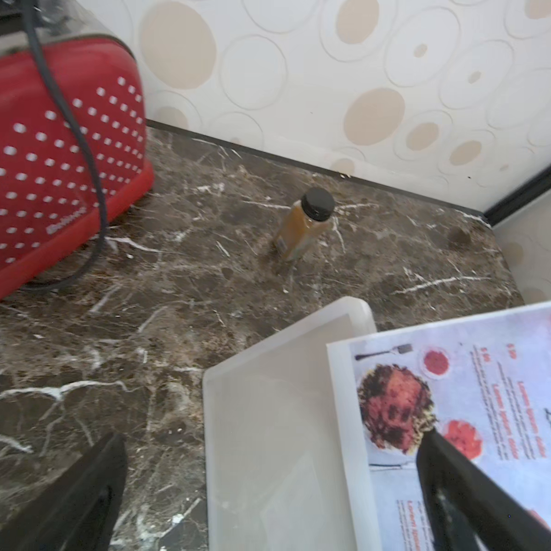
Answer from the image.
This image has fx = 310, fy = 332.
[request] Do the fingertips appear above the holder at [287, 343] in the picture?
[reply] Nope.
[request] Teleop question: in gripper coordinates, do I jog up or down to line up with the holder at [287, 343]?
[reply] For pointing at the holder at [287, 343], the required vertical shift in the tool frame is down.
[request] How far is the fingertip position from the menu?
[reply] The separation between the fingertips and the menu measures 12.4cm.
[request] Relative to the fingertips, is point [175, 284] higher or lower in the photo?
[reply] In the photo, point [175, 284] appears higher than the fingertips.
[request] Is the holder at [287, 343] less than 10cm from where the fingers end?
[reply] nope
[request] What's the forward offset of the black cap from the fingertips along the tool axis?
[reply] Along the tool axis, the black cap sits beyond the tool tip by 31.4cm.
